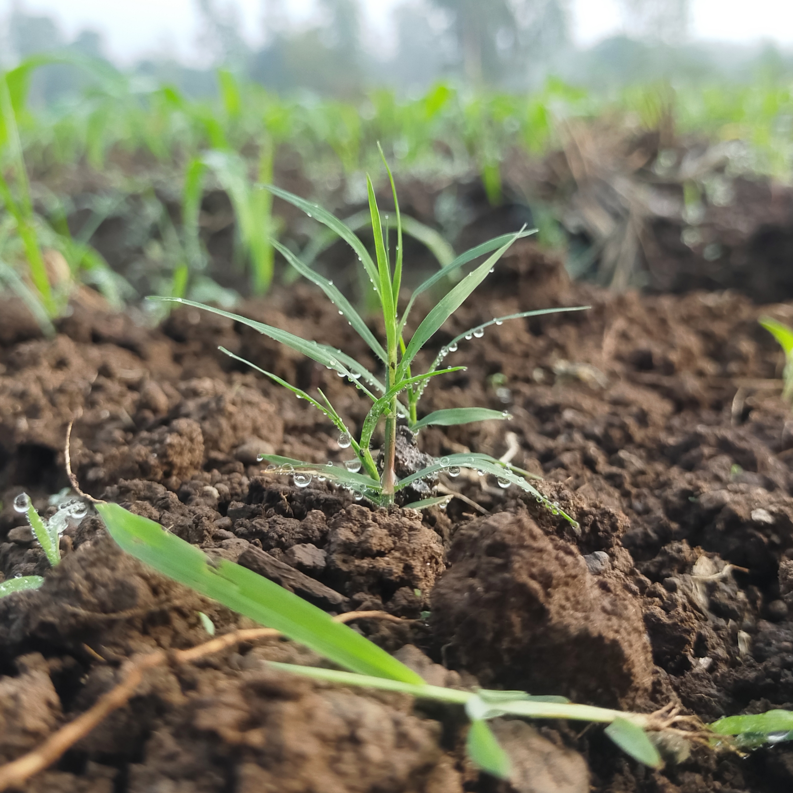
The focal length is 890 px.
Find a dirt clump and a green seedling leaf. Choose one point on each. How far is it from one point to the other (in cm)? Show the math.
Dirt clump: at (537, 617), depth ~ 14.5 cm
Green seedling leaf: at (251, 596), depth ~ 12.7 cm
Offset across the image ~ 4.4 cm
Depth offset = 14.5 - 12.7 = 1.8 cm
Distance = sqrt(offset across the image**2 + depth offset**2) = sqrt(4.4**2 + 1.8**2) = 4.8 cm
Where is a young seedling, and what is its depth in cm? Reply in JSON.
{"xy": [392, 362], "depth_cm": 16.5}
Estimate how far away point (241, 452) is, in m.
0.21
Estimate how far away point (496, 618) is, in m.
0.14
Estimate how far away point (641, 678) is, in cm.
14.7
